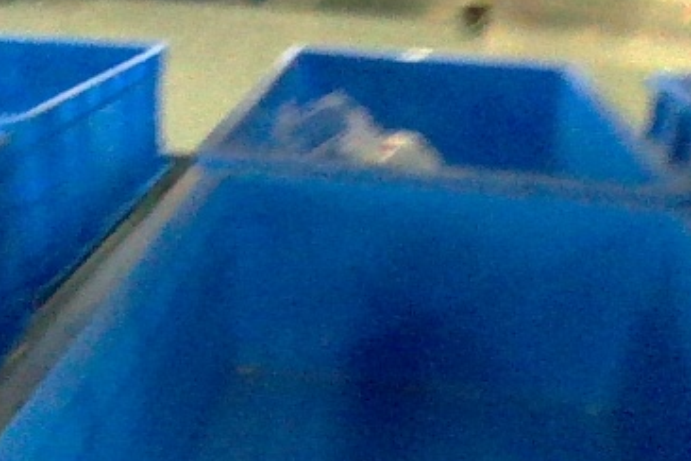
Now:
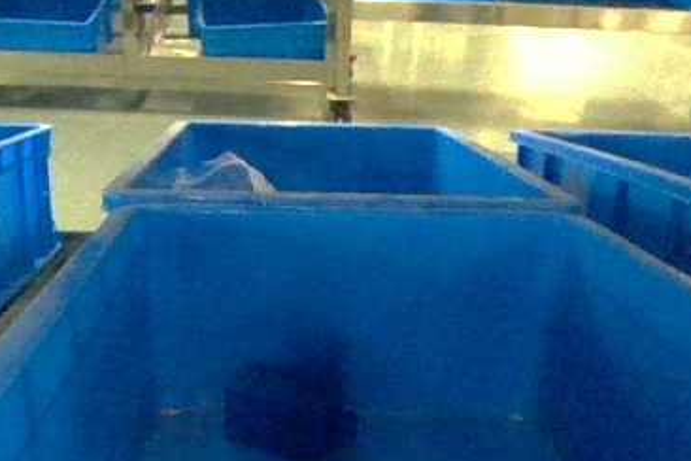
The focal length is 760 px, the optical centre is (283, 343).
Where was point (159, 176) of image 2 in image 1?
[263, 115]
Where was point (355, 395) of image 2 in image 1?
[429, 371]
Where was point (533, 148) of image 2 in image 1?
[672, 99]
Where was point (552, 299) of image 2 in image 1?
[644, 297]
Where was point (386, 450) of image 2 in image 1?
[451, 432]
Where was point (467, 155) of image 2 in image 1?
[586, 116]
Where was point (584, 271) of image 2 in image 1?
[680, 278]
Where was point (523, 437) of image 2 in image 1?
[595, 433]
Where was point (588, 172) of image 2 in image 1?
out of view
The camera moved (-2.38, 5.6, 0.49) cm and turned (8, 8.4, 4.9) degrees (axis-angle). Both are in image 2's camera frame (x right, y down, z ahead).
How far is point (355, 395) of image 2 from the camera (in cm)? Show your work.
Same point in image 1: (429, 371)
Lens distortion: small
With the camera's turn undone = (429, 371) rotated by (-8, -8.4, -4.9) degrees = (323, 469)
Shift in y = 469 − 395 = 74 px
Pixels from centre = 469 − 343 = 126 px
Depth = (focal length × move down − pixels from centre × move ahead) ÷ shift = (760 × 5.6 − 126 × 0.49) ÷ 74 = (4256 − 61.74) ÷ 74 = 4194.26 ÷ 74 = 56.7 cm
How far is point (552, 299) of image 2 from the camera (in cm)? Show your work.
Same point in image 1: (644, 297)
Lens distortion: small
With the camera's turn undone = (644, 297) rotated by (-8, -8.4, -4.9) degrees = (515, 379)
Shift in y = 379 − 299 = 80 px
Pixels from centre = 379 − 343 = 36 px
Depth = (focal length × move down − pixels from centre × move ahead) ÷ shift = (760 × 5.6 − 36 × 0.49) ÷ 80 = (4256 − 17.64) ÷ 80 = 4238.36 ÷ 80 = 53.0 cm
